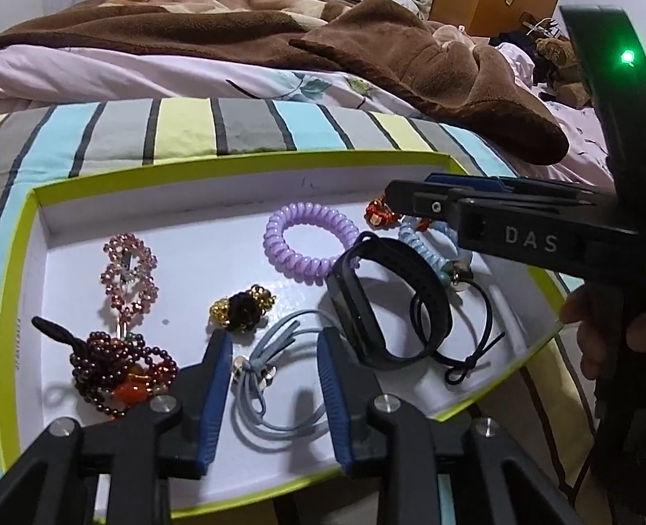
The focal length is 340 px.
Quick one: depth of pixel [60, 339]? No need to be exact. 4 in
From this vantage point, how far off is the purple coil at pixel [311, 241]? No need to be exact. 7 in
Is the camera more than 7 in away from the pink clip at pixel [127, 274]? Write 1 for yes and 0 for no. 0
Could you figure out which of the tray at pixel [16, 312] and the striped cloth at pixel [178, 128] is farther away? the striped cloth
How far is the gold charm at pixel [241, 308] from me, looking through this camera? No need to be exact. 5 in
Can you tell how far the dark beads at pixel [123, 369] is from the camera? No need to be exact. 4 in
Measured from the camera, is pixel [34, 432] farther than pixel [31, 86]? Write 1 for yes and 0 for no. 0
